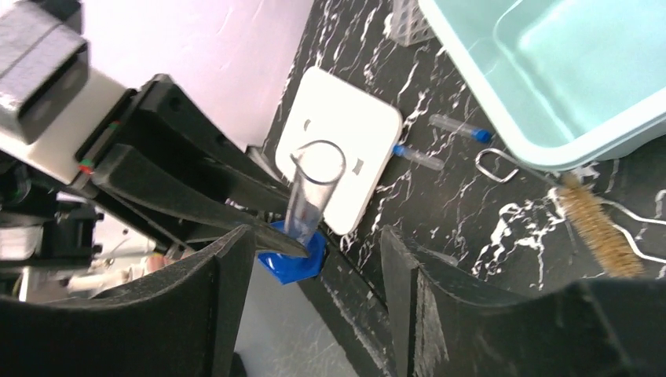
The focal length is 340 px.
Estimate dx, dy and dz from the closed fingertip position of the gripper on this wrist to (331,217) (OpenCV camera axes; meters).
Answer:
(0.003, 0.025, 0.433)

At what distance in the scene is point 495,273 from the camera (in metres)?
0.373

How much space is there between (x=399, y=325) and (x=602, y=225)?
273mm

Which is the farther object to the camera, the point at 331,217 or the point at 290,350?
the point at 290,350

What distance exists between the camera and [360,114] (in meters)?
0.555

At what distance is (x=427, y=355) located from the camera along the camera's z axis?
7.8cm

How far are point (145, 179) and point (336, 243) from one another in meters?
0.442

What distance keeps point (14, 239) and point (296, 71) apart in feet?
1.826

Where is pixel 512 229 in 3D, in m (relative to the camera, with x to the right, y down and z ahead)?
(0.192, 0.040, 0.363)

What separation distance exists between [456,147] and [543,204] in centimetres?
12.1

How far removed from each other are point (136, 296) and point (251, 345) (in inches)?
31.93

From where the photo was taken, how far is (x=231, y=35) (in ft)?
2.350

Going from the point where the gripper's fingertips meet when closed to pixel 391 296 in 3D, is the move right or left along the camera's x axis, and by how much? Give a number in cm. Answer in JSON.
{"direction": "right", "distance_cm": 2.8}

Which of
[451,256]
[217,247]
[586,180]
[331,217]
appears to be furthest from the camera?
[331,217]

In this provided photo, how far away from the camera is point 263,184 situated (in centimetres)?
20.8

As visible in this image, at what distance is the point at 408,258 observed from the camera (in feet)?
0.330

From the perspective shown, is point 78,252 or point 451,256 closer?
point 451,256

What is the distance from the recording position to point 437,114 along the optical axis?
17.66 inches

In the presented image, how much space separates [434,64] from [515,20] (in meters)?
0.124

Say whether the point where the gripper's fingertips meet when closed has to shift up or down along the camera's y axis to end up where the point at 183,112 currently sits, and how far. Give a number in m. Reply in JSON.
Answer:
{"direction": "up", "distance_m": 0.061}

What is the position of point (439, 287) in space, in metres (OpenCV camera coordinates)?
(0.024, 0.022, 0.077)

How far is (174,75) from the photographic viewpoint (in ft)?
2.304

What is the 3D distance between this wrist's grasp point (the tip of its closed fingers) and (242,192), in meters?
0.086

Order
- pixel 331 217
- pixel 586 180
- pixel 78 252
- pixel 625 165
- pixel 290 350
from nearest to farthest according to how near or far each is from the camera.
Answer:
1. pixel 625 165
2. pixel 586 180
3. pixel 78 252
4. pixel 331 217
5. pixel 290 350

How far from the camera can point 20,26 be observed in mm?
120

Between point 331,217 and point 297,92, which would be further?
point 297,92

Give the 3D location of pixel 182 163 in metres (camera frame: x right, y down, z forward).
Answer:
(-0.089, -0.017, 0.201)
